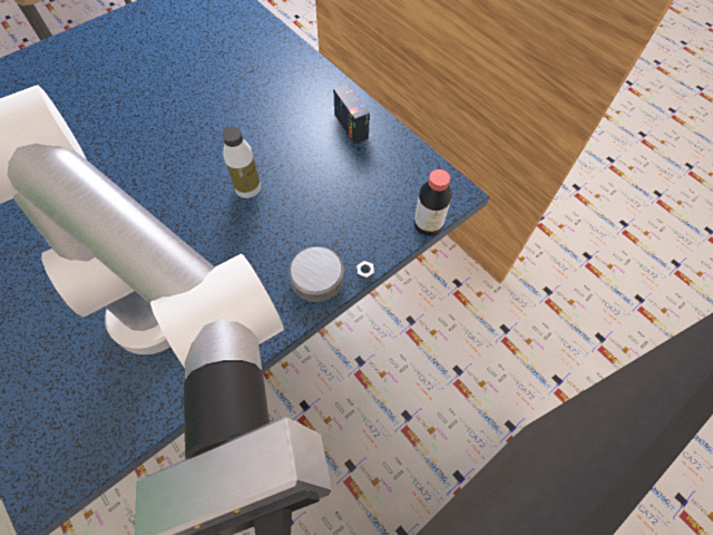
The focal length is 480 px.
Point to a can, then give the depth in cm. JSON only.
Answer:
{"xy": [316, 274], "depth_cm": 73.4}

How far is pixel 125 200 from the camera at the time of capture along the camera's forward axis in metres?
0.475

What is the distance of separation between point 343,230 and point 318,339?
70.5cm

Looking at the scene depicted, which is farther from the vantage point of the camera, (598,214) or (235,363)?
(598,214)

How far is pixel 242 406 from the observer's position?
0.390 metres

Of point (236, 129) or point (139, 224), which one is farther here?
point (236, 129)

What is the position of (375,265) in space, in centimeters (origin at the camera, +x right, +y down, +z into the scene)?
(3.2, -0.3, 78.3)

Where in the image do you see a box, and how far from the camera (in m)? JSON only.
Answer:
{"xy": [351, 114], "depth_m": 0.856}

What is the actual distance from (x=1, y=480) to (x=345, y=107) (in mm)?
757

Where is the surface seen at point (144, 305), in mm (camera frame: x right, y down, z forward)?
(-283, 51, 642)

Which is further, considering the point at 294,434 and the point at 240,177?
the point at 240,177

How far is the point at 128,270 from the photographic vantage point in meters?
0.455

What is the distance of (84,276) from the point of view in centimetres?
54.2

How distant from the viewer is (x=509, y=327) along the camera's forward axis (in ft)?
4.853

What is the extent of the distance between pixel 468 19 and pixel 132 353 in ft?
3.077

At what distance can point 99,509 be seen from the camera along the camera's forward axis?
1229mm

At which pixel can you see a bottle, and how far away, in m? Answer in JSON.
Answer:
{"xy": [432, 204], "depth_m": 0.736}

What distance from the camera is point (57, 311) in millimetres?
739

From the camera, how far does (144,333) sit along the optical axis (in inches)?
27.02

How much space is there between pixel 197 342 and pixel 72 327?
0.416m
